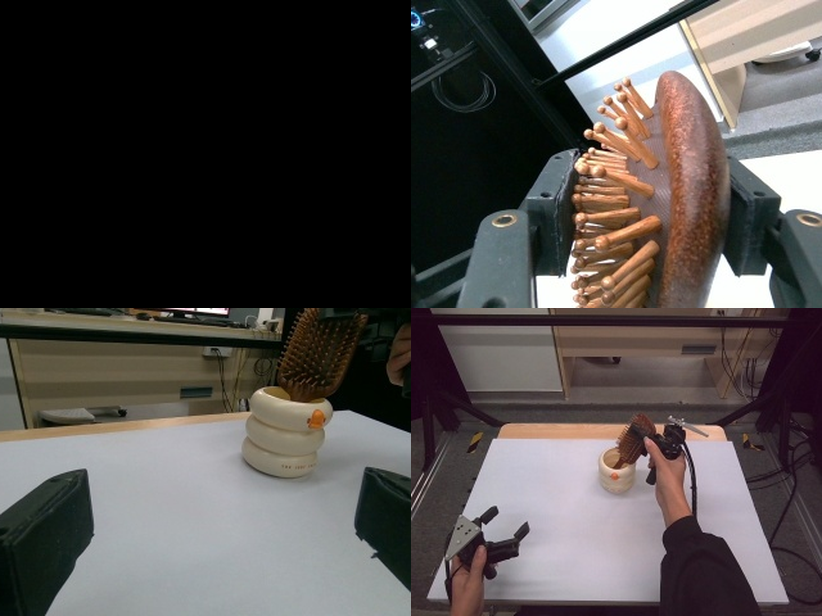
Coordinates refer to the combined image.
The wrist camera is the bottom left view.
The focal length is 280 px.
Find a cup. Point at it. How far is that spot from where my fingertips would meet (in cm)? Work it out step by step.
Where the fingertips would meet: pixel (218, 480), depth ≈ 11.4 cm
Cup: pixel (284, 433), depth ≈ 33.3 cm
Forward = object depth - fingertip depth = 33.3 - 11.4 = 21.9 cm
Right of the fingertips ≈ 9.8 cm
Down from the fingertips ≈ -4.2 cm
Total distance = sqrt(forward^2 + right^2 + down^2) = sqrt(21.9^2 + 9.8^2 + (-4.2)^2) = 24.4 cm
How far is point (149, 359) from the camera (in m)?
1.441
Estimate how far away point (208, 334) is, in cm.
137.4
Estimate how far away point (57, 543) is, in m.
0.071
